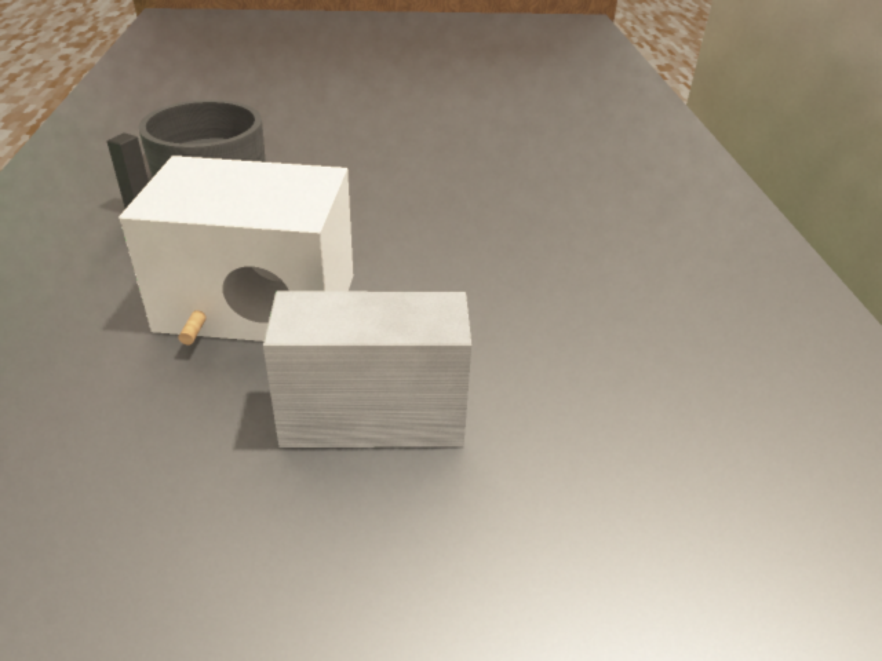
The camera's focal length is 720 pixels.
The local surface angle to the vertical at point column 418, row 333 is 90 deg.
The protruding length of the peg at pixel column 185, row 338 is 19 millimeters.
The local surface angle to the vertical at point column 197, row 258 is 0 deg.
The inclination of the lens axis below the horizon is 39 deg.
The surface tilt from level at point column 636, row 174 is 0 deg.
